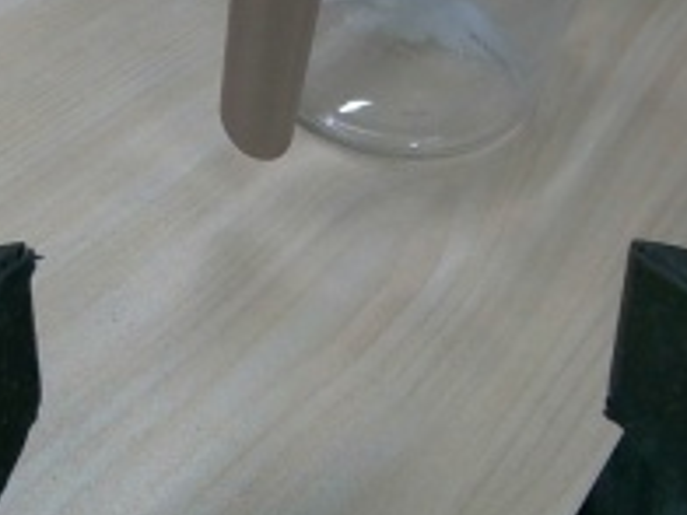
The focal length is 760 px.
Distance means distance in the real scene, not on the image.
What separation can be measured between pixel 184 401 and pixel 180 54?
4.17 inches

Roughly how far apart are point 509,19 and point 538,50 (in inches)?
0.76

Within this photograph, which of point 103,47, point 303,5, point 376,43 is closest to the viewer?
point 303,5

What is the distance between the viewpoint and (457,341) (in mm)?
166

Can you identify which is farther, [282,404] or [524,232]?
[524,232]

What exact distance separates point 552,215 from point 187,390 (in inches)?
3.93

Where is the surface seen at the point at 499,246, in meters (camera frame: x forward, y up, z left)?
(0.184, 0.003, -0.036)

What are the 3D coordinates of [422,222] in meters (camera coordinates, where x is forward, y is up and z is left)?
(0.185, 0.009, -0.018)

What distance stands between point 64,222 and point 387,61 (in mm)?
82

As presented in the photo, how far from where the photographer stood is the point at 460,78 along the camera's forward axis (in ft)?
0.587

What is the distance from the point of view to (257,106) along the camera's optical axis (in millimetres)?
148

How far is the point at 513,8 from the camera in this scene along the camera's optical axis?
167mm

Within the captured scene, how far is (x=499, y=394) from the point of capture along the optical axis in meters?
0.160

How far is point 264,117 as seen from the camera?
0.493 ft

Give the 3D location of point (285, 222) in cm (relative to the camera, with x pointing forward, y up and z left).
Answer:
(17.8, 0.8, 1.4)

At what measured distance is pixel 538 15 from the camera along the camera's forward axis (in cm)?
17.2

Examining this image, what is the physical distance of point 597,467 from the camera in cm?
15.4

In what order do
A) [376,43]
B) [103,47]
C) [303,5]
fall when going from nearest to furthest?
[303,5]
[376,43]
[103,47]

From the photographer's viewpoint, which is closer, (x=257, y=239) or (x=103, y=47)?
(x=257, y=239)

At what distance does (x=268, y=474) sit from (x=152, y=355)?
3.3 cm

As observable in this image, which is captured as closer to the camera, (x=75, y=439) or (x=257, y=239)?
(x=75, y=439)

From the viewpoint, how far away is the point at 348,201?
185mm

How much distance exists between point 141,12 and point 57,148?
6.0 centimetres
